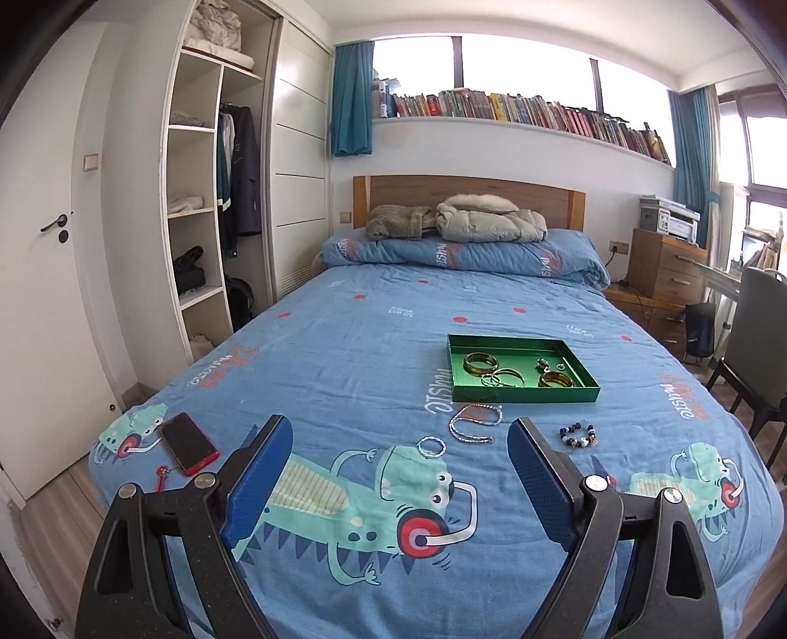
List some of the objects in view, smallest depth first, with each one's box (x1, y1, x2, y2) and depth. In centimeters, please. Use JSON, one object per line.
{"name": "smartphone with red case", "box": [158, 412, 219, 476], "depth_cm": 39.7}
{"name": "dark beaded bracelet", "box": [559, 420, 598, 448], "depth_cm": 40.5}
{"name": "gold bangle", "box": [539, 371, 575, 388], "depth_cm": 57.2}
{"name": "gold bangle", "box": [463, 352, 499, 377], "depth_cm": 66.2}
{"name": "green tray", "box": [448, 335, 600, 404], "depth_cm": 68.2}
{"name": "gray folded blanket", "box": [436, 203, 547, 243], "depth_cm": 143.4}
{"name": "gray folded blanket", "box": [365, 205, 436, 241], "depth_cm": 150.1}
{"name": "book", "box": [426, 94, 442, 116], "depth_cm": 164.0}
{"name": "blue curtain", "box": [331, 41, 374, 156], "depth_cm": 168.5}

